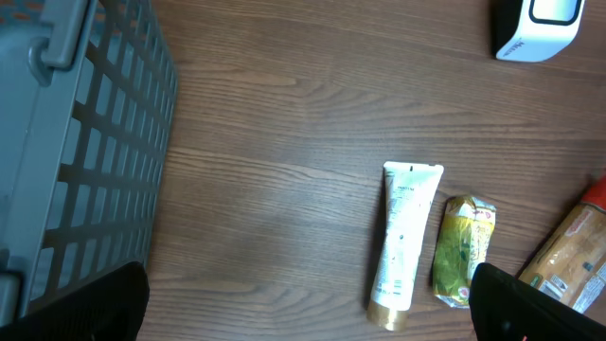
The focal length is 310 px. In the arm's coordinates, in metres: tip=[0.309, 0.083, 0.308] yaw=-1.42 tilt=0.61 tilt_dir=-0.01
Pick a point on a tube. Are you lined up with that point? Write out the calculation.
Tube: pixel (411, 178)
Going straight down, the gripper lands at: (276, 230)
Gap right in the picture: about 0.171 m
Gap up in the picture: about 0.069 m
Picture right, in the arm's axes = (cos(yaw), sin(yaw)) = (cos(-1.42), sin(-1.42)) = (0.150, -0.989)
Picture up, in the arm's axes = (-sin(yaw), cos(yaw)) = (0.989, 0.150)
Move = gap right * picture right + gap up * picture up = 0.171 * (0.150, -0.989) + 0.069 * (0.989, 0.150) = (0.094, -0.159) m
New position = tip + move = (0.309, 0.083) + (0.094, -0.159) = (0.403, -0.076) m
Length of the move = sqrt(0.094^2 + (-0.159)^2) = 0.185 m
Lined up (within 0.02 m)? 0.185 >= 0.02, so no
